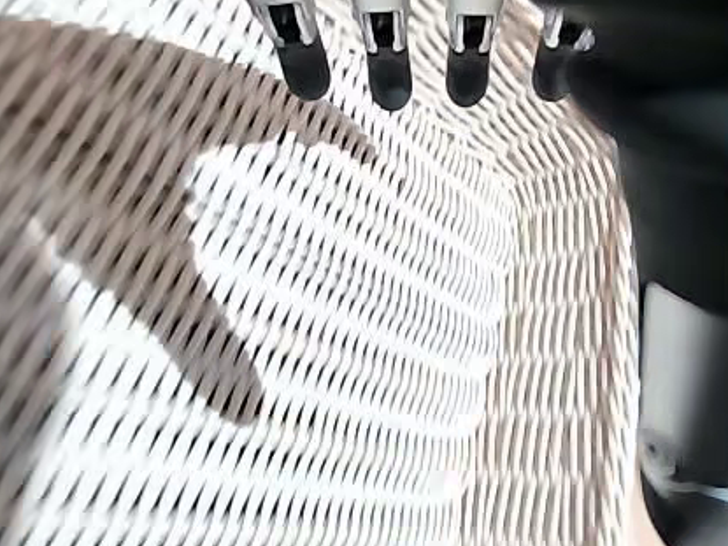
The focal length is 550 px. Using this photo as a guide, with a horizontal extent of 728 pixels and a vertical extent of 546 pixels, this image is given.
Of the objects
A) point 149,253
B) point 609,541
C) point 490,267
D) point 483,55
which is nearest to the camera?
point 483,55

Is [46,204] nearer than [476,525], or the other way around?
[46,204]

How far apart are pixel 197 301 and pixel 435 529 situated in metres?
0.141

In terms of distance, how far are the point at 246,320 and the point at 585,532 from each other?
159 millimetres

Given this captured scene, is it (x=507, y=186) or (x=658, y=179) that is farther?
(x=507, y=186)

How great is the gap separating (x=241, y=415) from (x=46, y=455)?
0.174ft

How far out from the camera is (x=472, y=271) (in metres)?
0.264

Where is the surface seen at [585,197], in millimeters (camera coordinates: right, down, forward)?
(110, -38, 265)

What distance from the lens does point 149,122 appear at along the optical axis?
167 millimetres

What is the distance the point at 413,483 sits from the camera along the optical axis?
0.740ft

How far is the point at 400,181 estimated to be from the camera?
237 mm

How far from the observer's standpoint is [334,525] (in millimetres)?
200

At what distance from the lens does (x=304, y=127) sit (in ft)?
0.671

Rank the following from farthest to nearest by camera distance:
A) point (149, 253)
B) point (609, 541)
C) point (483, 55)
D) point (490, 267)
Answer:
point (490, 267)
point (609, 541)
point (149, 253)
point (483, 55)

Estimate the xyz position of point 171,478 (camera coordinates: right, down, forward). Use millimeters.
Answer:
(-55, 58, 163)

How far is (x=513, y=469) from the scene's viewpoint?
24.3 centimetres

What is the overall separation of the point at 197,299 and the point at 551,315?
0.166 metres

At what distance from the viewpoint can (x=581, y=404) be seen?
0.781 feet

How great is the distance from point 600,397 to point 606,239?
74 millimetres

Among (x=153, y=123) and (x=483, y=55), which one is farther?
(x=153, y=123)

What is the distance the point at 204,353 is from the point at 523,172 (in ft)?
0.617

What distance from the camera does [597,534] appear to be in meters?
0.217

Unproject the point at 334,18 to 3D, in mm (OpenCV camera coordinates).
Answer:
(-12, -101, 213)
